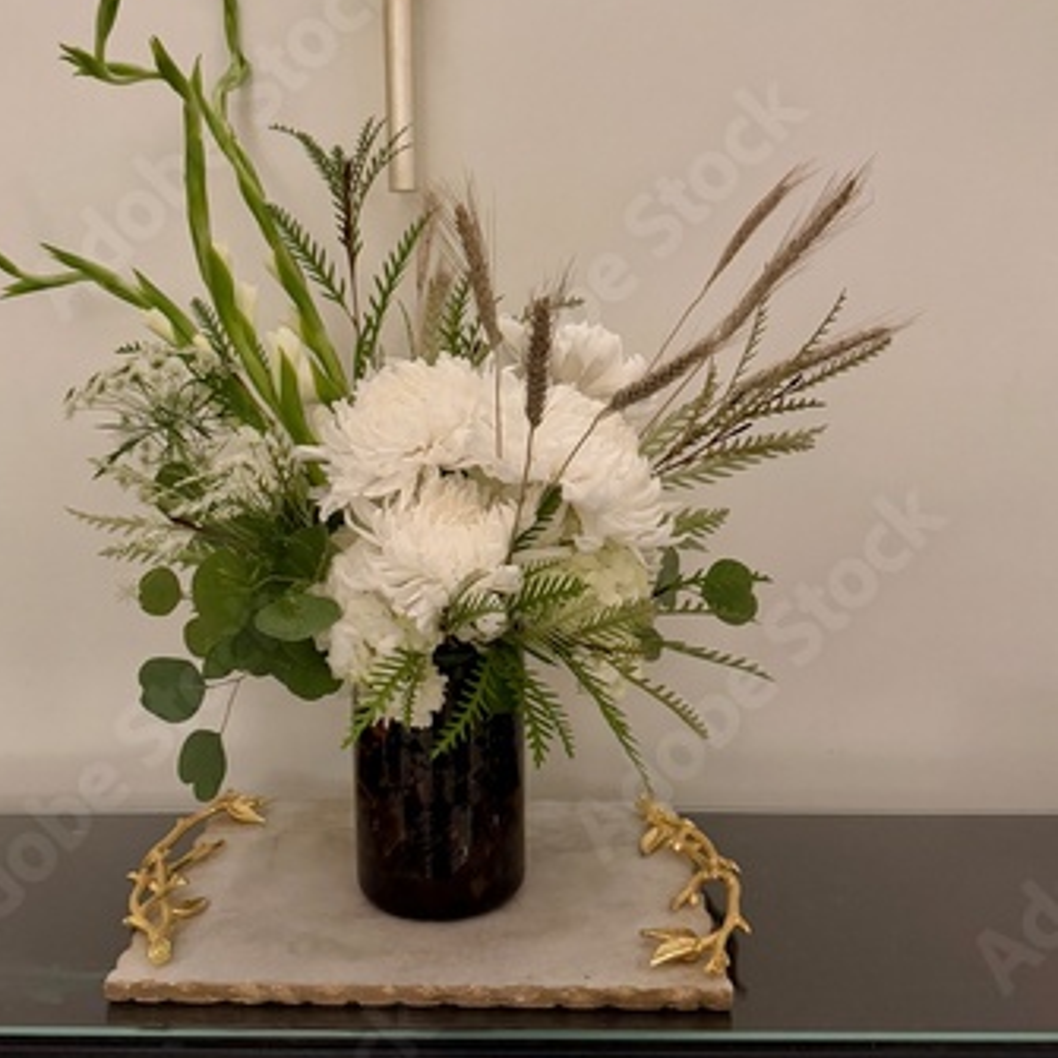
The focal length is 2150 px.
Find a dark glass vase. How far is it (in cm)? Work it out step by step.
Location: (440, 813)
Opposite edges: (431, 920), (456, 655)
Apparent span = sqrt((456 - 431)^2 + (920 - 655)^2) = 266 px
Real span: about 17.0 cm
Distance from the camera = focal length * real span / apparent span = 2150 * 17.0 / 266 = 137.4 cm
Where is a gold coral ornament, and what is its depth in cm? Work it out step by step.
Location: (693, 889)
Opposite edges: (652, 797), (715, 974)
Apparent span = sqrt((715 - 652)^2 + (974 - 797)^2) = 188 px
Real span: about 12.8 cm
Distance from the camera = focal length * real span / apparent span = 2150 * 12.8 / 188 = 146.4 cm
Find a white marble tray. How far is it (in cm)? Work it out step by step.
Location: (427, 964)
Opposite edges: (124, 952), (705, 920)
Apparent span = sqrt((705 - 124)^2 + (952 - 920)^2) = 582 px
Real span: about 37.3 cm
Distance from the camera = focal length * real span / apparent span = 2150 * 37.3 / 582 = 137.8 cm
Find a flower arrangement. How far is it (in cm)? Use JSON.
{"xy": [412, 437], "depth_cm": 126.4}
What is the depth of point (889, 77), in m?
1.58
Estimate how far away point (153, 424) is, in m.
1.33
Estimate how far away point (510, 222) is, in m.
1.61
